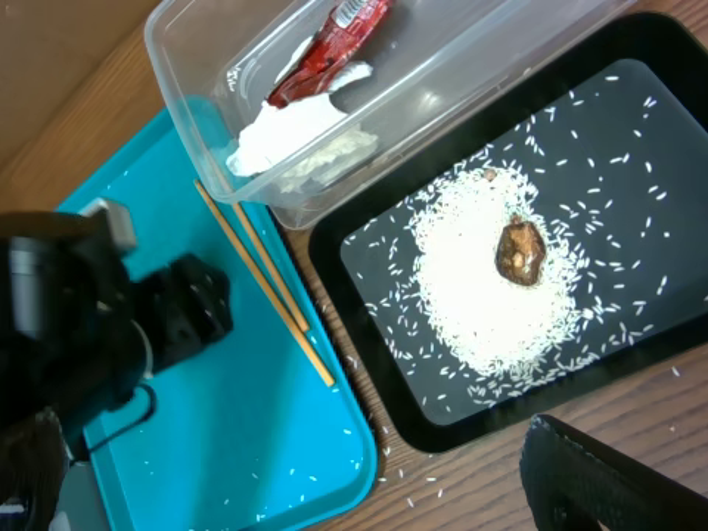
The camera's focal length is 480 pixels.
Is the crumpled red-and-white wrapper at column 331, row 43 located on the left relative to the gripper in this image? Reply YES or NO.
NO.
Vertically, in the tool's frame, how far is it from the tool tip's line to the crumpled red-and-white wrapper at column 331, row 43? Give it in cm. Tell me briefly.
That's 7.3 cm up, gripper frame.
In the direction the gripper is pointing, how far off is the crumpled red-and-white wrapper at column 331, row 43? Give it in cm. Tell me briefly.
I'd say 34.4 cm.
